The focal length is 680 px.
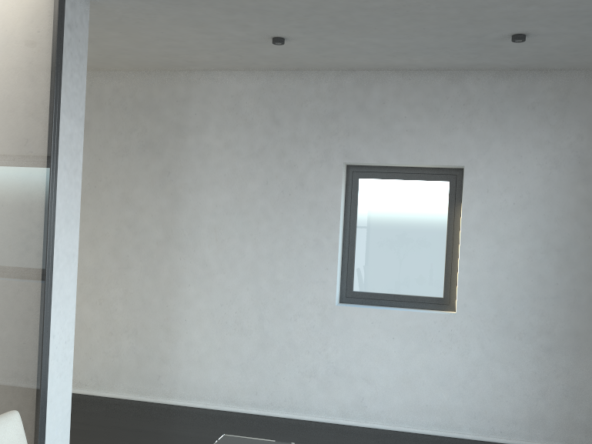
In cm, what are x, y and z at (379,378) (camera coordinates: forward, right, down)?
(516, 64, 119)

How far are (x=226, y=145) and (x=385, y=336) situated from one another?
194 centimetres

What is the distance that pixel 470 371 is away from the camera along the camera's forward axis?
198 inches

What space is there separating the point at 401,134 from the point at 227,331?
80.6 inches

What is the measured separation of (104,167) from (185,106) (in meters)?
0.86

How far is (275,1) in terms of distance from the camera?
371 cm

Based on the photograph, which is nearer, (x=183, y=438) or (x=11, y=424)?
(x=11, y=424)

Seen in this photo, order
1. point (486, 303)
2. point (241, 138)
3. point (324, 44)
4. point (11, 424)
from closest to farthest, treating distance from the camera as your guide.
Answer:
point (11, 424), point (324, 44), point (486, 303), point (241, 138)

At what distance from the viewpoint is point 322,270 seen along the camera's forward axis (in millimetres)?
5264

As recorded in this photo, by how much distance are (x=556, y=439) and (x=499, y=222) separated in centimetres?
161

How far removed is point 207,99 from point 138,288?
1.64 metres

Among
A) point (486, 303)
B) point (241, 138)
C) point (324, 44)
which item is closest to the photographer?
point (324, 44)

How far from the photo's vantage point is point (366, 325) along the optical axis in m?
5.19

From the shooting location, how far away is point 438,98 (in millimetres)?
5110

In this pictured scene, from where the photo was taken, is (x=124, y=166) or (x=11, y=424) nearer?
(x=11, y=424)

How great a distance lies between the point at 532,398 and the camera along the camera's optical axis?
493 centimetres

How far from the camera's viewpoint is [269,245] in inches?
211

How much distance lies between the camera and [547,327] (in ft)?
16.1

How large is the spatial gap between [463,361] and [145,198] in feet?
9.21

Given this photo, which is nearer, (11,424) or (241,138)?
(11,424)

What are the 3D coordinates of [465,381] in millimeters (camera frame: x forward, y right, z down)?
(5028, 1247, 1174)

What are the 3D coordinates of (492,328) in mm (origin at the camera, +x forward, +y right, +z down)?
(4998, 1433, 782)

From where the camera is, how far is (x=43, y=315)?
139 inches
